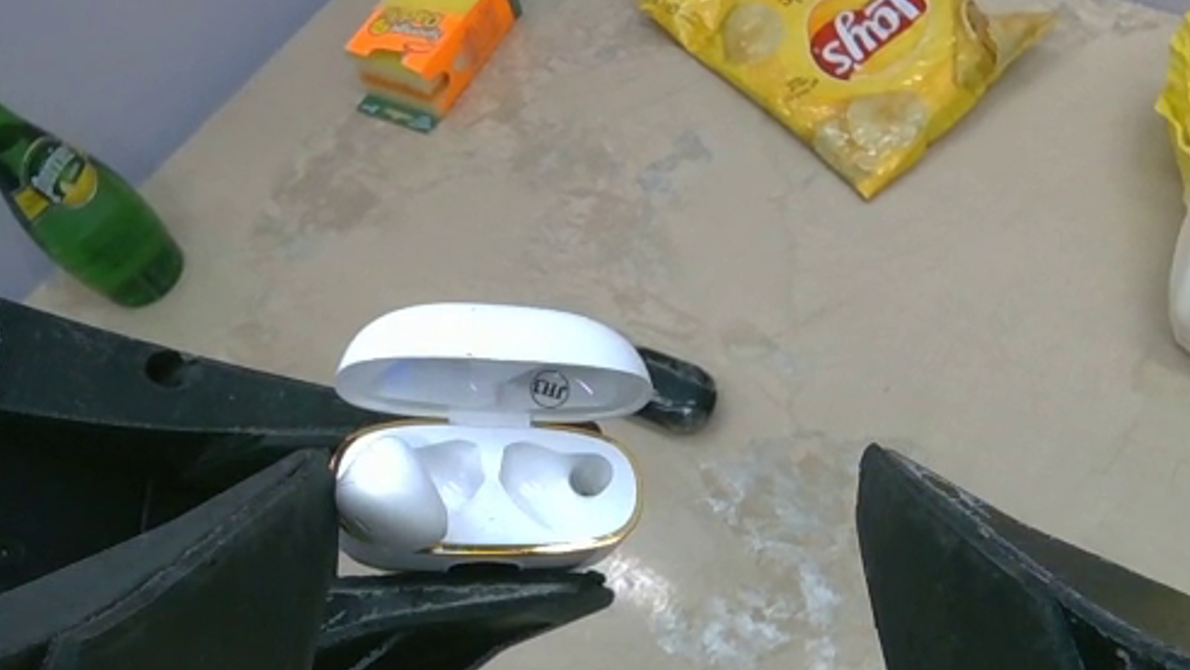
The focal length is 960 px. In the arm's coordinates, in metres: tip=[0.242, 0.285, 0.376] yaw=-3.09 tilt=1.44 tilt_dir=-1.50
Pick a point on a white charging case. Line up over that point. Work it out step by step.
White charging case: pixel (487, 388)
Going straight down, the gripper lands at: (615, 509)
Error right in the picture ≈ -0.018 m
Error up in the picture ≈ 0.015 m
Picture right, in the arm's axes = (cos(yaw), sin(yaw)) = (cos(-3.09), sin(-3.09)) = (-0.999, -0.052)
Picture up, in the arm's axes = (-sin(yaw), cos(yaw)) = (0.052, -0.999)
Move = error right × picture right + error up × picture up = -0.018 × (-0.999, -0.052) + 0.015 × (0.052, -0.999) = (0.019, -0.014) m
New position = tip + move = (0.242, 0.285) + (0.019, -0.014) = (0.261, 0.271) m
Distance to move = √(0.019² + (-0.014)²) = 0.024 m
Already lined up (within 0.02 m)? 0.024 ≥ 0.02, so no
